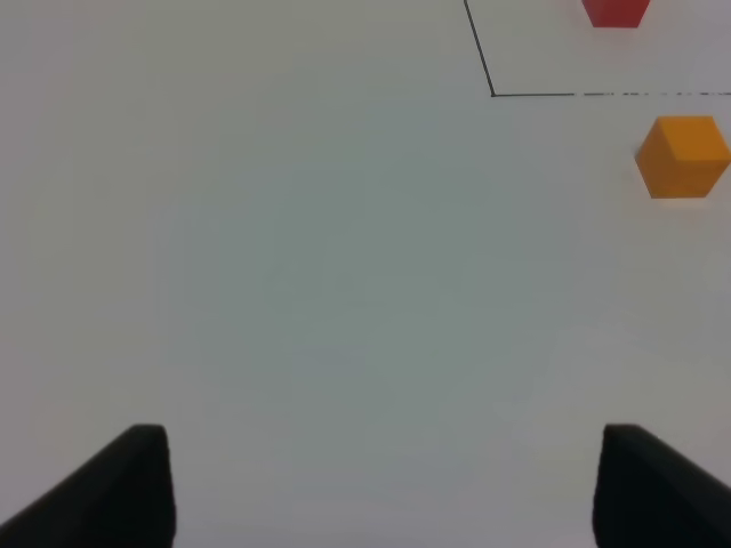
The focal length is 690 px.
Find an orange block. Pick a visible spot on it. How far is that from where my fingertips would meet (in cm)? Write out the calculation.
Where the fingertips would meet: at (390, 447), depth ~ 12.4 cm
Orange block: at (683, 156), depth ~ 45.9 cm
Ahead = object depth - fingertip depth = 45.9 - 12.4 = 33.5 cm
Right of the fingertips ~ 20.1 cm
Down from the fingertips ~ -11.0 cm
Straight-line distance = sqrt(ahead**2 + right**2 + down**2) = sqrt(33.5**2 + 20.1**2 + (-11.0)**2) = 40.6 cm
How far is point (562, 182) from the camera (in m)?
0.488
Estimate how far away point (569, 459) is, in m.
0.357
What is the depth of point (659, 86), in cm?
56.4
